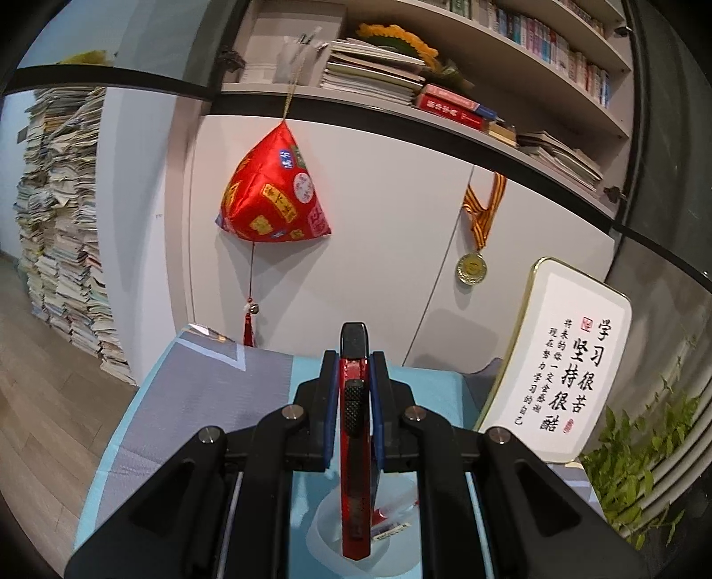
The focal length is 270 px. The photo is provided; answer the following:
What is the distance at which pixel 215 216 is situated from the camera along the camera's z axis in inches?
18.23

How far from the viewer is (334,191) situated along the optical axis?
1.489ft

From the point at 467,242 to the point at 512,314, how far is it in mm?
236

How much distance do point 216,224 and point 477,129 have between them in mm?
527

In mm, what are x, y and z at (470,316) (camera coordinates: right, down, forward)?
(259, 60, 586)

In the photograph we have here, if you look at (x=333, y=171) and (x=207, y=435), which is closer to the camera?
(x=207, y=435)

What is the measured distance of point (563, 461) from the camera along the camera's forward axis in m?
0.237

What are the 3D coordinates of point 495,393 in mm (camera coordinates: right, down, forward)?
(153, 113, 258)

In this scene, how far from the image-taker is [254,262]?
51.1 cm

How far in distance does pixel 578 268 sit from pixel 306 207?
2.175ft

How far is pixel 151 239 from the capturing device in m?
0.412

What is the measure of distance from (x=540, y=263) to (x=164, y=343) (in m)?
0.738

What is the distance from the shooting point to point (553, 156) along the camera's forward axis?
528 millimetres

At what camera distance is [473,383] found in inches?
14.70

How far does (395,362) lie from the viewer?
64.2 cm

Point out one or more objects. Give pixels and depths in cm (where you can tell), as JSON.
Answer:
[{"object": "red utility knife", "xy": [355, 446], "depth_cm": 10.0}, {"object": "medal", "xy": [471, 267], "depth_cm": 51.3}, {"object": "red hanging ornament", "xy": [276, 196], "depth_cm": 33.4}, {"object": "frosted pen cup", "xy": [325, 526]}]

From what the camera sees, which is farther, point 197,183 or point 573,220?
point 573,220

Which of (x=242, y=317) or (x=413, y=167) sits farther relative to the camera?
(x=242, y=317)
